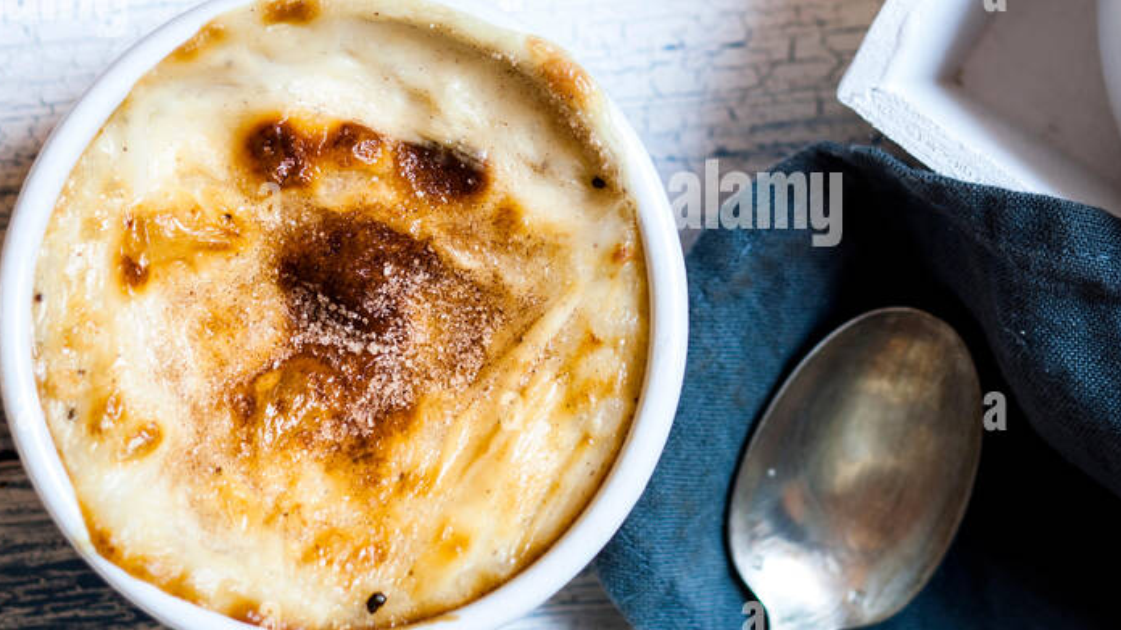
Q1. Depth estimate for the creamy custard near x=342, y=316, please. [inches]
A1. approximately 11.0 inches

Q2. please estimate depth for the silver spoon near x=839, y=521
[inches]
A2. approximately 12.1 inches

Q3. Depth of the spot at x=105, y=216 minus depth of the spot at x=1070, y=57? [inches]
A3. approximately -1.8 inches

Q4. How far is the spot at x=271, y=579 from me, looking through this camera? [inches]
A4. approximately 10.6 inches

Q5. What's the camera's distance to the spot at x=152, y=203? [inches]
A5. approximately 10.6 inches

